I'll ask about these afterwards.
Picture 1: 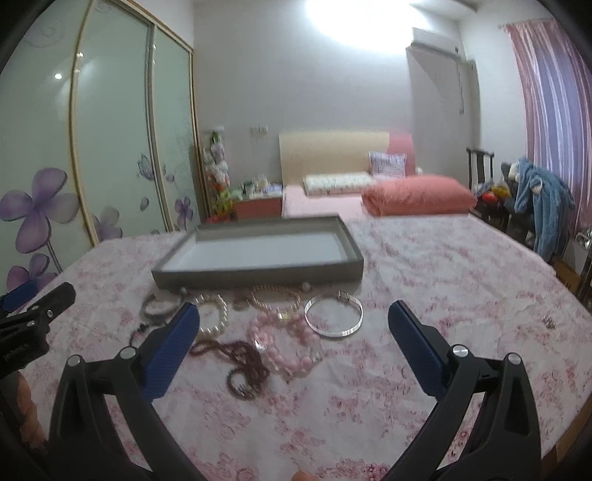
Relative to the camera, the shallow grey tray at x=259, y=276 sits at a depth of 0.30m.
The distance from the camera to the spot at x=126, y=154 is 1.06m.
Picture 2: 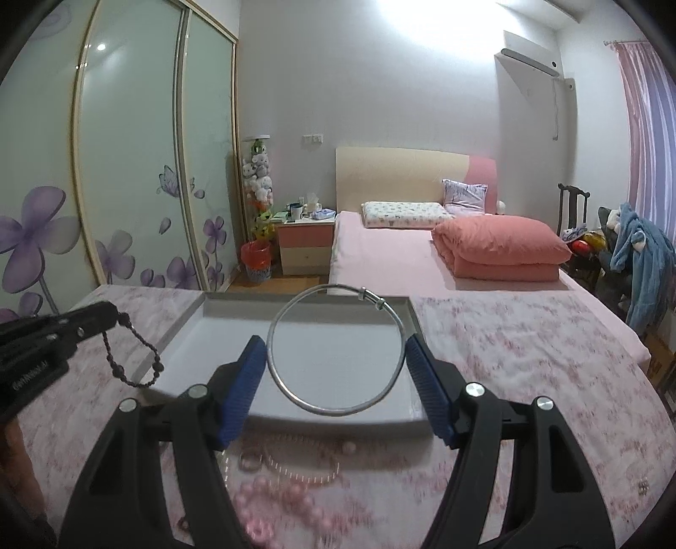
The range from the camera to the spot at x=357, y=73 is 1.70m.
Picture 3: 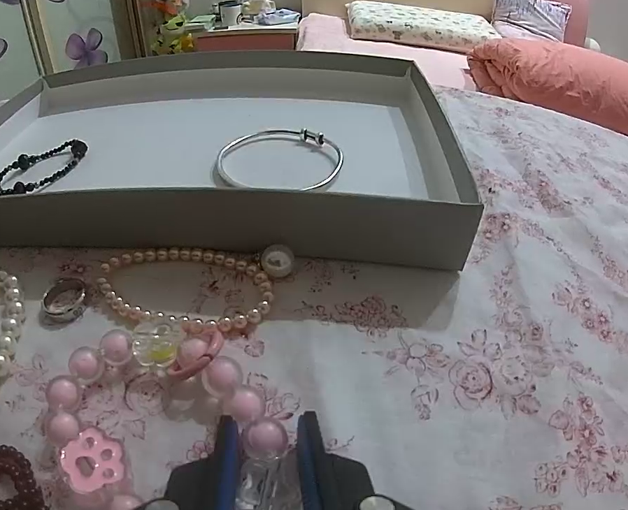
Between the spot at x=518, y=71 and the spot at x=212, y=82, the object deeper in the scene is the spot at x=518, y=71.
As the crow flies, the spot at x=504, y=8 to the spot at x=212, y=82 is 2.00m.
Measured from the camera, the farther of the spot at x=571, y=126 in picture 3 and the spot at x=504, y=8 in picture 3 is the spot at x=504, y=8 in picture 3.
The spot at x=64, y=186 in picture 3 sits 0.22m from the camera.
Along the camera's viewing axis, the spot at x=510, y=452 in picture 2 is 0.16m out.
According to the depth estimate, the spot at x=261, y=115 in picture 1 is 2.05m from the camera.
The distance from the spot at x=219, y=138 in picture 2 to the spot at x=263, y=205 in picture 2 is 0.68m.
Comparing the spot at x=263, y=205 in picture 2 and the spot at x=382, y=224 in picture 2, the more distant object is the spot at x=263, y=205 in picture 2.
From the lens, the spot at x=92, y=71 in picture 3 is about 0.32m away.
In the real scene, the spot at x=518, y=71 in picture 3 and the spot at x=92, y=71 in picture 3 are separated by 1.00m, point to point.
